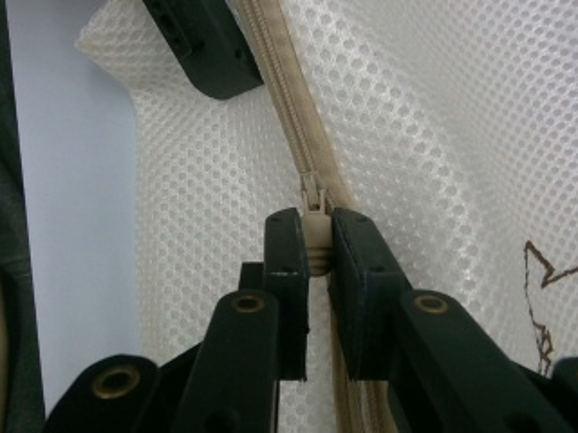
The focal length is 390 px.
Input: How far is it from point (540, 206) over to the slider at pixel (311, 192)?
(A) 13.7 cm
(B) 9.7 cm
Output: B
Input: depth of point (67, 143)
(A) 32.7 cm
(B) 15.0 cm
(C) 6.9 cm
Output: B
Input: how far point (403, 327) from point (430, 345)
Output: 0.8 cm.
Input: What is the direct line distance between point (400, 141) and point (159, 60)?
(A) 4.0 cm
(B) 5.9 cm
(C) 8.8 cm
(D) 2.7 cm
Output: C
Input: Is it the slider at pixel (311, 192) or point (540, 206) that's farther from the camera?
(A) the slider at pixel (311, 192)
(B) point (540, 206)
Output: B
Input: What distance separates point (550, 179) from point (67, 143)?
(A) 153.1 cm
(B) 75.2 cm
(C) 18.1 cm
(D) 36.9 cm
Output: C
